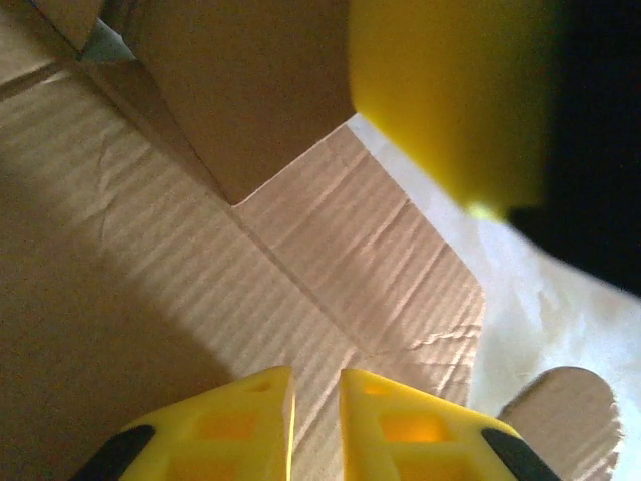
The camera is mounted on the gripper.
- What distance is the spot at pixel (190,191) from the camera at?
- 4.0 inches
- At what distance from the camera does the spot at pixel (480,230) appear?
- 5.6 inches
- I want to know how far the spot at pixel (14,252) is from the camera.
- 3.3 inches
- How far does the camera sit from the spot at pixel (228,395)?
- 3.0 inches
